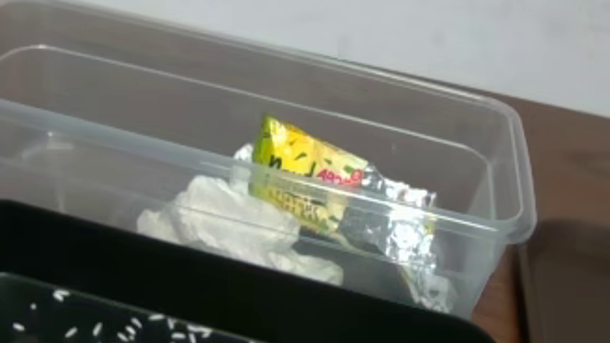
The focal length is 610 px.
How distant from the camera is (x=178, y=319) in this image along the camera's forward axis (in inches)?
12.02

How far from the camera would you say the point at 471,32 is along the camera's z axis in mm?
577

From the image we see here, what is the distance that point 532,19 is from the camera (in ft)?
1.834

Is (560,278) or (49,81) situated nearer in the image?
(560,278)

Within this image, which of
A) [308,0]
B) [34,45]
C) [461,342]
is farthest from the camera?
[308,0]

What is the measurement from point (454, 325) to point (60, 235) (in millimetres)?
192

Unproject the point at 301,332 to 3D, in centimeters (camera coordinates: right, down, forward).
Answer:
(-0.1, 7.8, 29.5)

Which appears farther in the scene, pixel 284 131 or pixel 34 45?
pixel 34 45

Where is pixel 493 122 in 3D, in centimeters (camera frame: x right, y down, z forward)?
(10.9, -2.9, 34.4)

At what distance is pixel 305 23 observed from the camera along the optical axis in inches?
23.77

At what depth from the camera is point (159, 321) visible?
0.994 feet

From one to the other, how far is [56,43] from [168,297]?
0.198 metres

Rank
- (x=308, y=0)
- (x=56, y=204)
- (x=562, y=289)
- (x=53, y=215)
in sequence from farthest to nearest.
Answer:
(x=308, y=0) → (x=562, y=289) → (x=56, y=204) → (x=53, y=215)

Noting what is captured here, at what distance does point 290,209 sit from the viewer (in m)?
0.286

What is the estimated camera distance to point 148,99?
1.344 feet

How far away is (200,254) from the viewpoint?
0.947ft

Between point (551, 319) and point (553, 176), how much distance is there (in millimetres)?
175

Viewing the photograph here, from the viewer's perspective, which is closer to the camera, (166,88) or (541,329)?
(541,329)

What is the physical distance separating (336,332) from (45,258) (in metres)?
0.148

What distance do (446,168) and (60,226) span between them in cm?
21.9

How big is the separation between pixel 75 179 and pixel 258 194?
9.5 cm

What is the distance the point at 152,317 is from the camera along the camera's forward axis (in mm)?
304

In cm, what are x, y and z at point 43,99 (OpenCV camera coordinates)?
(-17.4, -4.8, 41.4)
